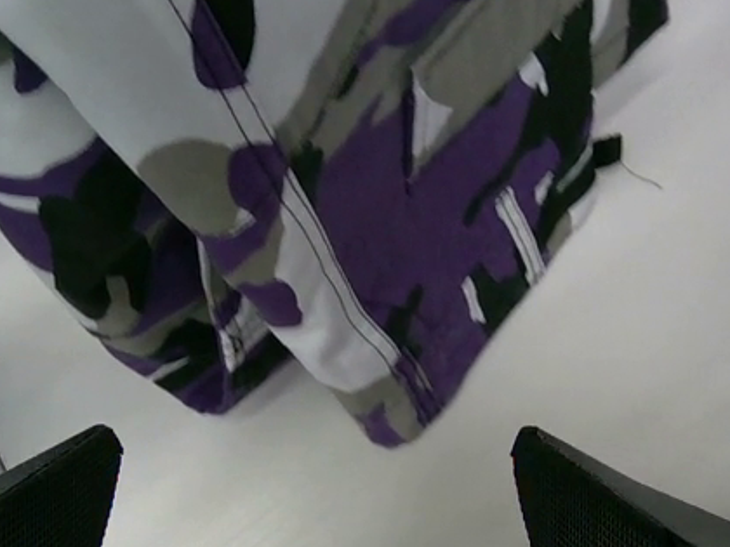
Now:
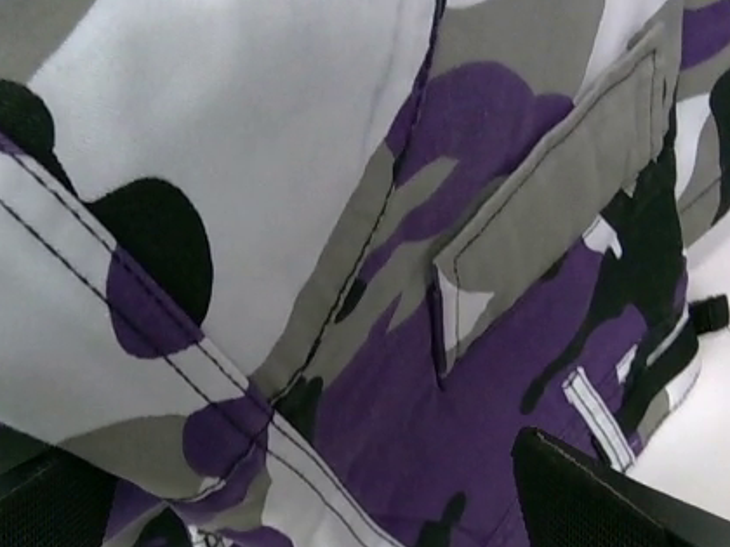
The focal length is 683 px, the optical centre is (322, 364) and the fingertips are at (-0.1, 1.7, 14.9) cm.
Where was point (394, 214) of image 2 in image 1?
[381, 13]
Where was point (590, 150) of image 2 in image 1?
out of view
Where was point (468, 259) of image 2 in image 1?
[436, 71]
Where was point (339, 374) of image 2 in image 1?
[335, 151]
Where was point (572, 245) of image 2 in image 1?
[511, 77]
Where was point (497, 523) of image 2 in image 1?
[443, 315]
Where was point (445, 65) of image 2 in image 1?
out of view
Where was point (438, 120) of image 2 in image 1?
out of view
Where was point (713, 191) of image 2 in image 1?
[620, 39]
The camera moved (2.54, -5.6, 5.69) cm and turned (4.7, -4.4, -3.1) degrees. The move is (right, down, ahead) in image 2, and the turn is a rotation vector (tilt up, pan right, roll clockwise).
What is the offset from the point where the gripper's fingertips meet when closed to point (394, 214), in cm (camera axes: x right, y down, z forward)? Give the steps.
Match in image 1: (381, 13)
Lens distortion: small
With the camera's turn undone = (381, 13) rotated by (-4.7, 4.4, 3.1) degrees = (448, 83)
Shift in y = 83 − 214 = -131 px
Pixels from centre = 83 − 364 = -281 px
Depth = (focal length × move down − pixels from centre × move ahead) / shift = (683 × (-5.6) − (-281) × 5.69) / (-131) = (-3824.8 − (-1598.89)) / (-131) = -2225.91 / (-131) = 17.0 cm
Right of the camera = (x − centre x) × depth / focal length = (394 − 322) × 17.0 / 683 = 1.8 cm
Down from the camera = (y − centre y) × depth / focal length = (214 − 364) × 17.0 / 683 = -3.7 cm
Offset = (right, down, depth) − fingertips = (1.8, -3.7, 17.0) − (-0.1, 1.7, 14.9) = (1.9, -5.4, 2.1) cm
If I closed now, would that point be between the fingertips? no
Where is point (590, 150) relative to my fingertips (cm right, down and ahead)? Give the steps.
Match in image 1: out of view, so can't triangulate
Depth by eye ≈ 23.4 cm
Right of the camera = (x − centre x) × depth / focal length = (590 − 322) × 23.4 / 683 = 9.2 cm
Down from the camera = (y − centre y) × depth / focal length = (150 − 364) × 23.4 / 683 = -7.3 cm
Offset = (right, down, depth) − fingertips = (9.2, -7.3, 23.4) − (-0.1, 1.7, 14.9) = (9.3, -9.0, 8.5) cm
If I closed now, would that point be between the fingertips? no
